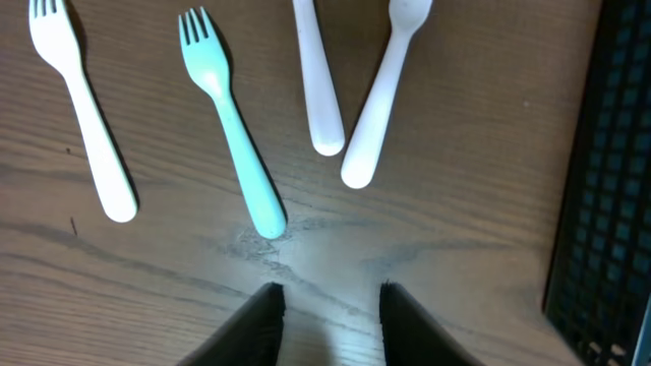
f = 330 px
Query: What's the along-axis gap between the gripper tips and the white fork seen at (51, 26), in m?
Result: 0.157 metres
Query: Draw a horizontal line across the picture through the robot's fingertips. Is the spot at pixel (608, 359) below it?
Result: Yes
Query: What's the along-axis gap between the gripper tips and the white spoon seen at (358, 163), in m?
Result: 0.136 metres
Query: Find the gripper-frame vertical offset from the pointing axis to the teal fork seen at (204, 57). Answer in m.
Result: Up: 0.052 metres
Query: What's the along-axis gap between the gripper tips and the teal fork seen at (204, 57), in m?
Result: 0.150 metres
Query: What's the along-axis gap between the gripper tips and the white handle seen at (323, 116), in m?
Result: 0.142 metres
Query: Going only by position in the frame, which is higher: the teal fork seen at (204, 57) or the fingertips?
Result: The teal fork seen at (204, 57)
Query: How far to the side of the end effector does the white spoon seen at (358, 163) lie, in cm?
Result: Right: 2.1 centimetres
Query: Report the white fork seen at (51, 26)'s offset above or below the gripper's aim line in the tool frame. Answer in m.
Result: Up: 0.070 metres
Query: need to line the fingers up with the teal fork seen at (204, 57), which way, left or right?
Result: Left
